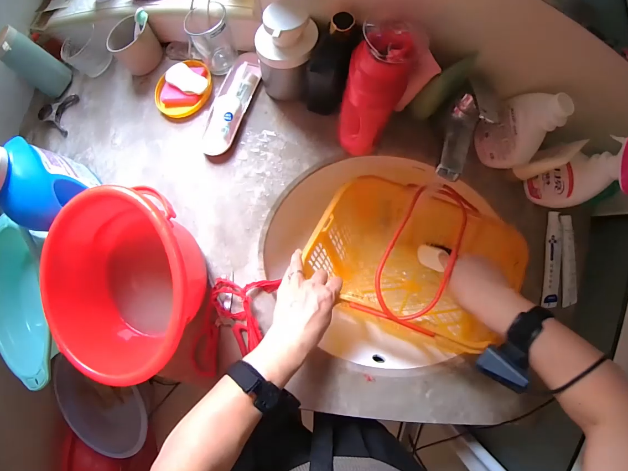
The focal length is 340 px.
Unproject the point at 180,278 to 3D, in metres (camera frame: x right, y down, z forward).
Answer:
(-0.136, 0.038, 0.322)

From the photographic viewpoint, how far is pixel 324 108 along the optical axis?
1.609ft

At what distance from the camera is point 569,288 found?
1.653 ft

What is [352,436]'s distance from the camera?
471 mm

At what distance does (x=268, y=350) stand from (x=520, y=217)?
482mm

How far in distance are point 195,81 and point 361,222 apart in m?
0.391

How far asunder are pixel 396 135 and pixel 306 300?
302mm

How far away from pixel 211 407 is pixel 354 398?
264 mm

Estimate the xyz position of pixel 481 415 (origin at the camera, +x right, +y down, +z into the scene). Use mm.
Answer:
(288, 324, 493)

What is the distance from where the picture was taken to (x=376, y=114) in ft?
1.247

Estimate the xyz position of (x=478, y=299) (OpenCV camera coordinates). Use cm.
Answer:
(20.8, 8.1, 39.2)

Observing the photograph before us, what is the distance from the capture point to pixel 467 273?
0.417 meters

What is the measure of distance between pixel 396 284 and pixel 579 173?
1.223 feet

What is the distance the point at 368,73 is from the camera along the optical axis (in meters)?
0.338

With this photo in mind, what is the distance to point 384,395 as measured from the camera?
1.651 ft

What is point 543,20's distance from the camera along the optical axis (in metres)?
0.309

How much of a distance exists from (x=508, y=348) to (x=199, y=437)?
36.3 centimetres

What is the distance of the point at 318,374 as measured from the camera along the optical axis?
1.635 ft
